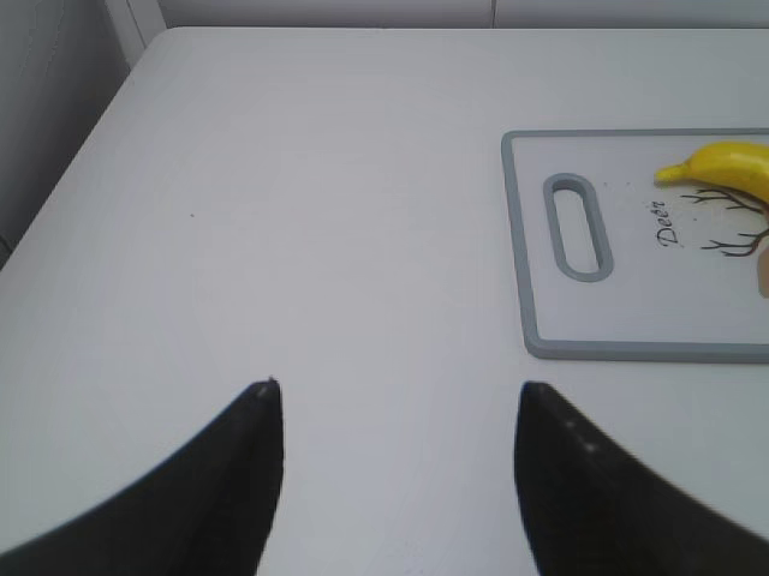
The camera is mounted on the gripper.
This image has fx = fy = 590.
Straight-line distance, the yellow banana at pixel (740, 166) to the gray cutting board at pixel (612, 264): 129 mm.
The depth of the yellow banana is 440 mm.
